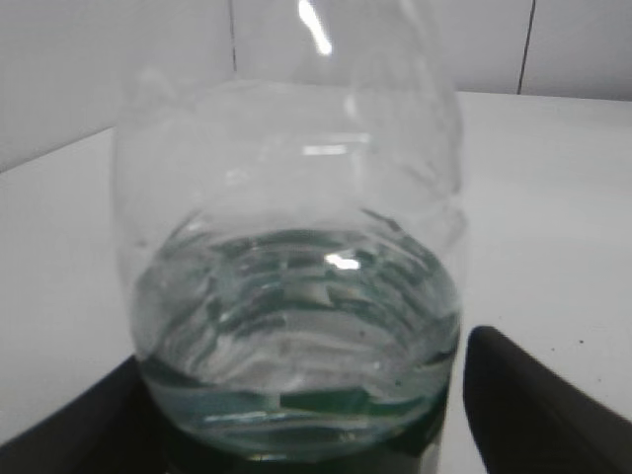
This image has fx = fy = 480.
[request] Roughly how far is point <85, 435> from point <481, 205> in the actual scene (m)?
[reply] 0.289
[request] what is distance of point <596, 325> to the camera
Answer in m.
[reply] 0.216
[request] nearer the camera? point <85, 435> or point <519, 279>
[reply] point <85, 435>
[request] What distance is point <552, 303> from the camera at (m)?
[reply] 0.230
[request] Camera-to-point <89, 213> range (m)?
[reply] 0.310
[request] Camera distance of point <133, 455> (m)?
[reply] 0.080
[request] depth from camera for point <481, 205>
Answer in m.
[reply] 0.320
